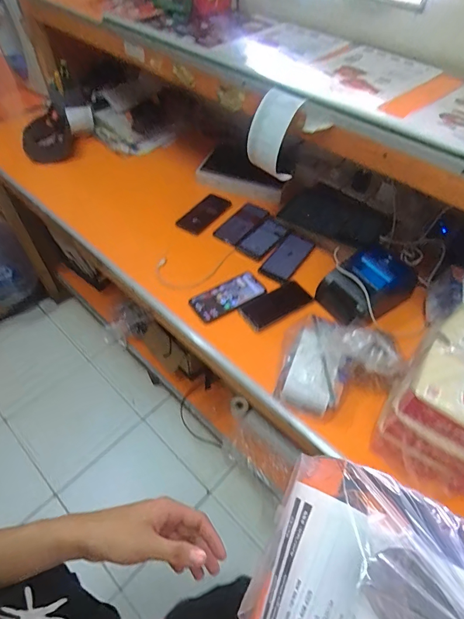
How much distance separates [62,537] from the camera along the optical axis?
353 millimetres

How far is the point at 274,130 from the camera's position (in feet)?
2.330

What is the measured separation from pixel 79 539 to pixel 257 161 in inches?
28.10

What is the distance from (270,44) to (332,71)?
7.54 inches

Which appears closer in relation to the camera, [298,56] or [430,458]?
[430,458]

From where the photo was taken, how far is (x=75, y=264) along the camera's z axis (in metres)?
1.604

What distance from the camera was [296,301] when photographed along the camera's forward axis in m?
0.898

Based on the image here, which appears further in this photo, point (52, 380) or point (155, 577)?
point (52, 380)

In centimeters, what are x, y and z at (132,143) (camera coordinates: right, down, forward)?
(-33.2, -55.5, 123.6)

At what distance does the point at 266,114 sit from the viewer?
2.291ft

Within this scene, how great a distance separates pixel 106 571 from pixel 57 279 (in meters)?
1.211

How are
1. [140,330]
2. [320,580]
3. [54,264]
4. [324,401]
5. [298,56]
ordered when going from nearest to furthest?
[320,580], [324,401], [298,56], [140,330], [54,264]

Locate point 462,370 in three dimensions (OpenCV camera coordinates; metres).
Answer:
(0.327, 0.087, 0.523)

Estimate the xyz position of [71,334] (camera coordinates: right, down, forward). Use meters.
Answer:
(-0.767, 0.118, 1.758)

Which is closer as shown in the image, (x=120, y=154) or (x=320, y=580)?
(x=320, y=580)

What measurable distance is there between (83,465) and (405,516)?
1.582 meters

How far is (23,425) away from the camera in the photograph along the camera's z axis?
1605 mm

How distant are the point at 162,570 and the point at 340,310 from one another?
1082 mm

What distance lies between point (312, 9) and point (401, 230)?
607 mm

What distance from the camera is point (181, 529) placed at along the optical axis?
407mm

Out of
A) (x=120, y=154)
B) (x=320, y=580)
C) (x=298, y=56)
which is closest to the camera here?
(x=320, y=580)

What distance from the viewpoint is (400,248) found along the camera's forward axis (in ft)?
2.891

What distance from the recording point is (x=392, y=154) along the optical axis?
2.022 feet
